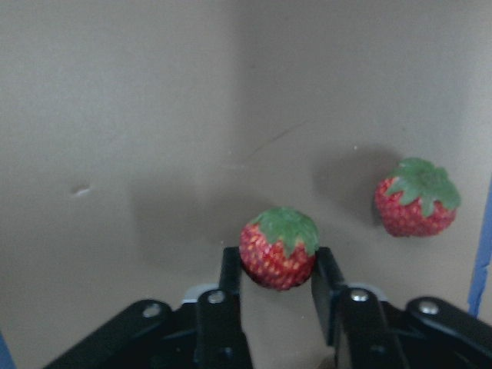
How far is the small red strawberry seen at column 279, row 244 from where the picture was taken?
13.7 centimeters.
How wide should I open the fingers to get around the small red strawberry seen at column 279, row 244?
3.0 centimeters.
